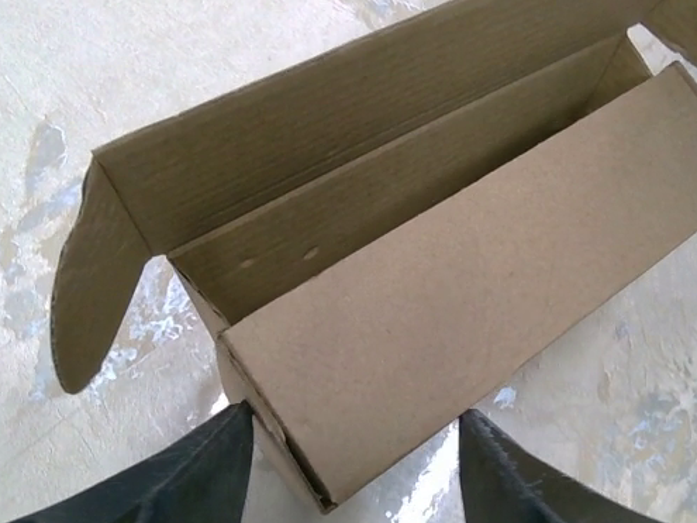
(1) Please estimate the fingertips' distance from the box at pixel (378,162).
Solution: 7.3 cm
